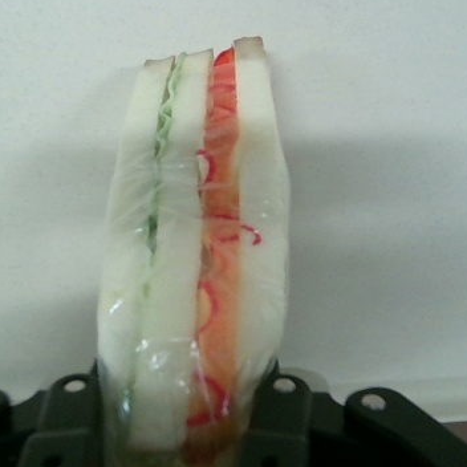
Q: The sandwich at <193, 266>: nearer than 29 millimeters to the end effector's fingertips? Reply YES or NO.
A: NO
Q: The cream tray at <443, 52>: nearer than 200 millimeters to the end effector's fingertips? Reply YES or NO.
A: YES
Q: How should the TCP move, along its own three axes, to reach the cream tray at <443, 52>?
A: right: 100 millimeters; up: 96 millimeters; forward: 68 millimeters
